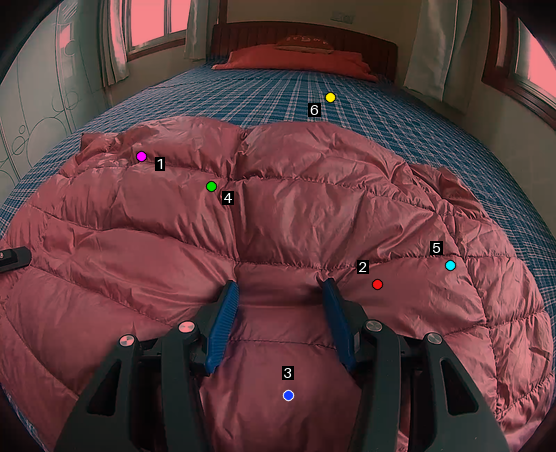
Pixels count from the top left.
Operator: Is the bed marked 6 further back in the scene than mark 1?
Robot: Yes
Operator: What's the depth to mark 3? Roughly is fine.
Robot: 0.07 metres
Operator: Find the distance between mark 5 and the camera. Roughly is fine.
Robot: 0.11 metres
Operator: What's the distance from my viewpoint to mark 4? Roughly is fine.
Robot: 0.14 metres
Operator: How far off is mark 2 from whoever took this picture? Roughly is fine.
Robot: 0.11 metres
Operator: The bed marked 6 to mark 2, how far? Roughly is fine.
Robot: 0.50 metres
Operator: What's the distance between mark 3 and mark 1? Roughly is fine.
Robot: 0.20 metres
